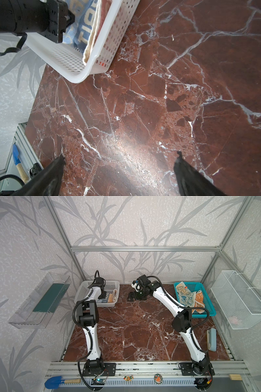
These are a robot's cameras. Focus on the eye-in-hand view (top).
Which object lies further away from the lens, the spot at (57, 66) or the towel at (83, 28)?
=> towel at (83, 28)
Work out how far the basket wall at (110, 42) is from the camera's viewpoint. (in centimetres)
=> 21.8
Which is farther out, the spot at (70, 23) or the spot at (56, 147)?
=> spot at (56, 147)
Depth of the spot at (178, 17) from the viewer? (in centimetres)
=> 23.2
